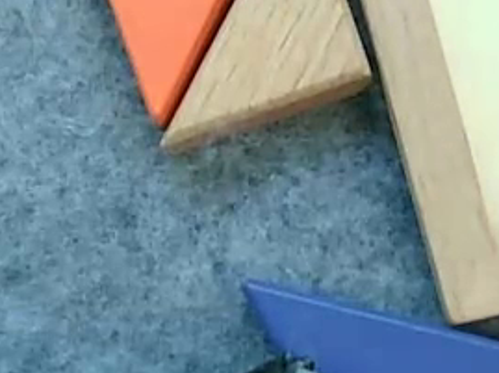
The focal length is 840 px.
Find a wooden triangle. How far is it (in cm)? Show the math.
Location: (282, 56)
Opposite edges: (228, 10), (366, 83)
Size in the image = √((366 - 228)² + (83 - 10)²) = 156 px
True size ≈ 2.4 cm
Depth = focal length · true size / size in the image = 840 · 2.4 / 156 = 12.9 cm
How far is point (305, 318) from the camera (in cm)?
12.3
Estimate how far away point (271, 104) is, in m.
0.127
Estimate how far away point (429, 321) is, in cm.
12.4
